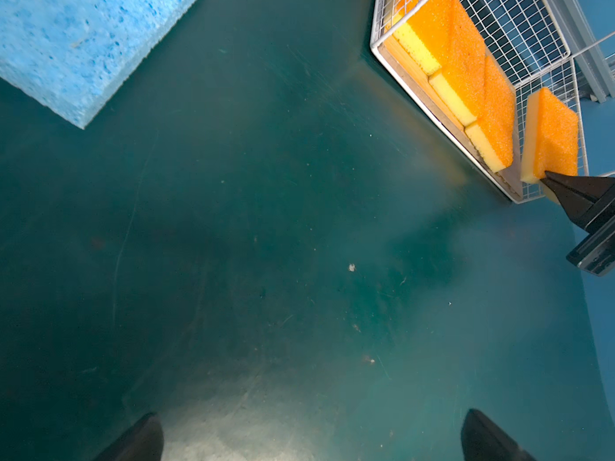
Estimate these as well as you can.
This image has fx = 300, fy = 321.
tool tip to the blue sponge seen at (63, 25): 167 mm
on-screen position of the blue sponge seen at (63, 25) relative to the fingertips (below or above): above
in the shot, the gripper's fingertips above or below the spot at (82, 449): above
